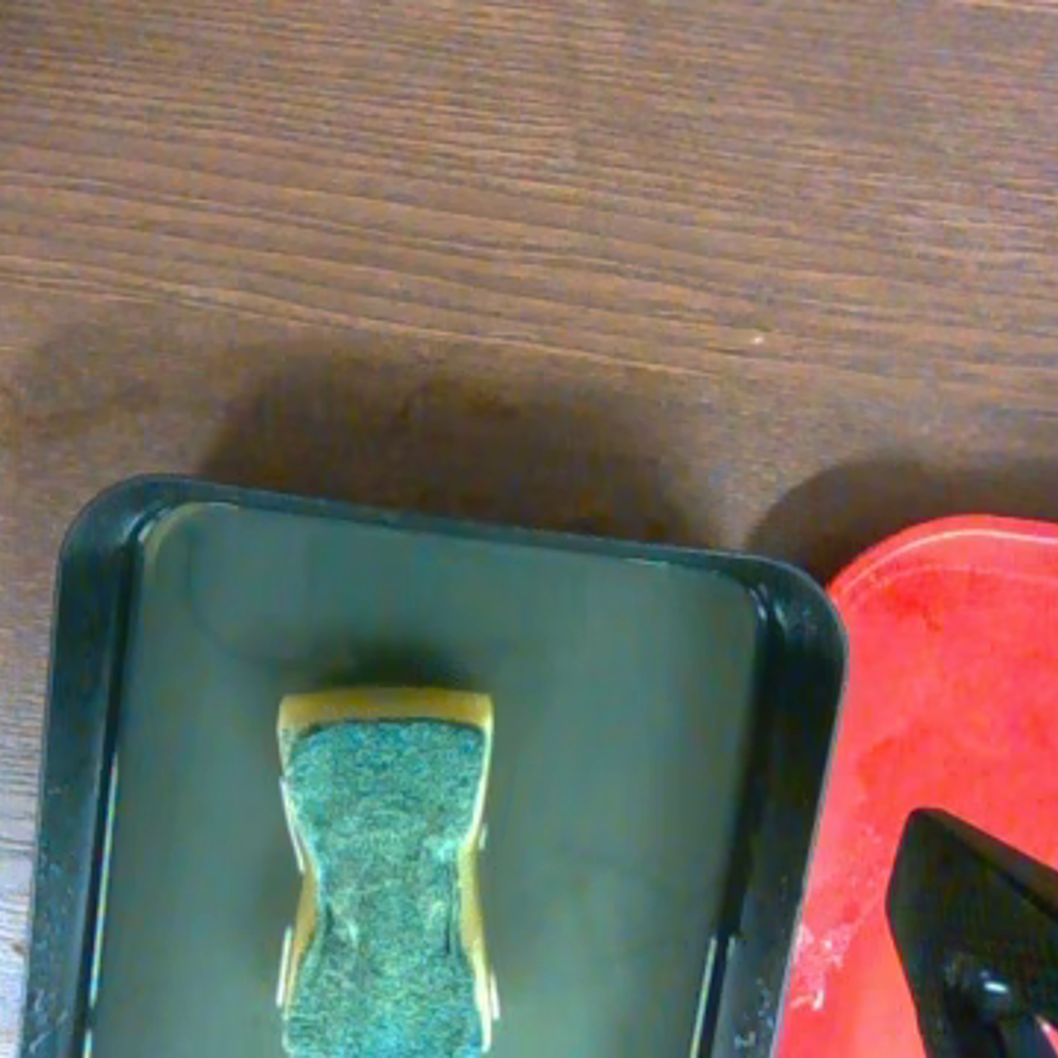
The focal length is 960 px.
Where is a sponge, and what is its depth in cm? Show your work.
Location: (383, 988)
Edges: (304, 874), (474, 874)
Apparent size = 474 - 304 = 170 px
True size ≈ 4.4 cm
Distance = focal length * true size / apparent size = 960 * 4.4 / 170 = 24.8 cm
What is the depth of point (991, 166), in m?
0.26
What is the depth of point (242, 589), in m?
0.26
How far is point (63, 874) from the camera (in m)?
0.25
